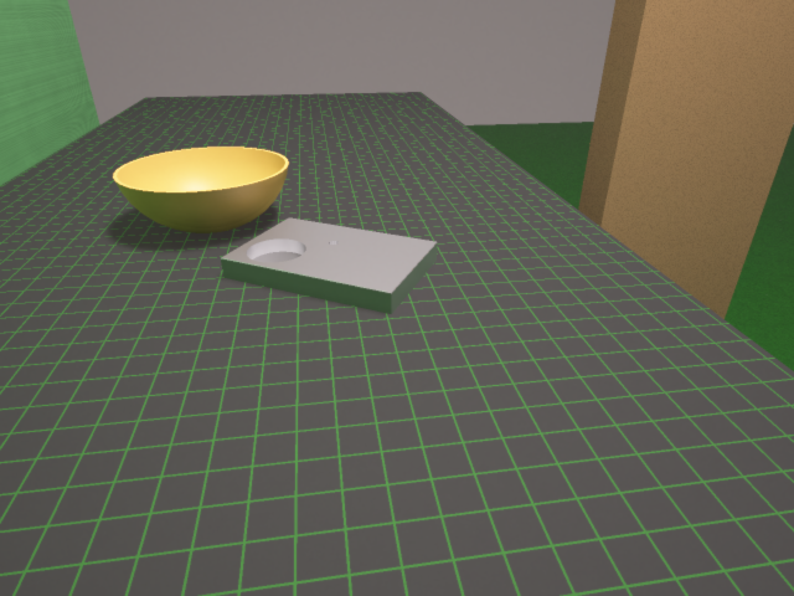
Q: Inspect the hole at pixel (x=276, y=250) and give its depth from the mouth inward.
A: 1.2 centimetres.
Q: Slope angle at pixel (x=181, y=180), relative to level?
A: 55°.
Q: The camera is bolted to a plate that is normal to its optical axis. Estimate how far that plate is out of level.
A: 61°.
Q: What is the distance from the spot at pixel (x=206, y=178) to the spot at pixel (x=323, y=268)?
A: 26.2 centimetres.
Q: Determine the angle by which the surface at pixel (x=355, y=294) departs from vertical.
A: 0°.
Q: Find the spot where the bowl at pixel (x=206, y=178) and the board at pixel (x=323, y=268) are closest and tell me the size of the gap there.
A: 2.6 centimetres.
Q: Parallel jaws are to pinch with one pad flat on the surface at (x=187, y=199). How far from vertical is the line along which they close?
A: 76°.
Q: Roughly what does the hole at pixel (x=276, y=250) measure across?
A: 4.8 centimetres.
